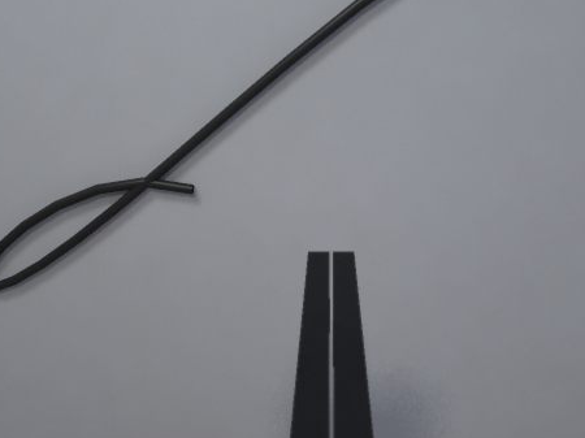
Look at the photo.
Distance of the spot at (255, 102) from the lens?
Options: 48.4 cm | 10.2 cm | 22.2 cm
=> 22.2 cm
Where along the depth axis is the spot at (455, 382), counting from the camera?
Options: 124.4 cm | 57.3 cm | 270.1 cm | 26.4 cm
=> 26.4 cm
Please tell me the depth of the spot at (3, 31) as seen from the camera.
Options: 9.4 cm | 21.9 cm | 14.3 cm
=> 21.9 cm
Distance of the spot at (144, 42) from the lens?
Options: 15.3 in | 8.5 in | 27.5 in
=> 8.5 in
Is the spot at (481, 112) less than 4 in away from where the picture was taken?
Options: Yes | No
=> No
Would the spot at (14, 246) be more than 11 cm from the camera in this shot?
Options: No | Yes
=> Yes
